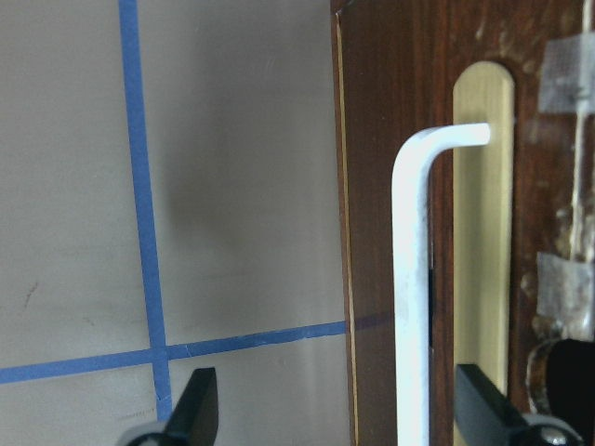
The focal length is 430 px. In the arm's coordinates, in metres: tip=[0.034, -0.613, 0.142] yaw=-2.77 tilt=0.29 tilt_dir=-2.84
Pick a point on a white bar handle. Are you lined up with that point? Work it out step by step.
White bar handle: at (413, 280)
Where the gripper would land: (259, 281)
Gap right in the image ≈ 0.026 m
Gap up in the image ≈ 0.038 m
Image right, in the arm's axes = (cos(yaw), sin(yaw)) = (cos(-2.77), sin(-2.77)) = (-0.932, -0.363)
Image up, in the arm's axes = (-sin(yaw), cos(yaw)) = (0.363, -0.932)
Move = gap right × image right + gap up × image up = 0.026 × (-0.932, -0.363) + 0.038 × (0.363, -0.932) = (-0.010, -0.045) m
Goal = tip + move = (0.034, -0.613) + (-0.010, -0.045) = (0.024, -0.658) m
Length of the move = √((-0.010)² + (-0.045)²) = 0.046 m
Lined up (within 0.02 m)? 0.046 ≥ 0.02, so no
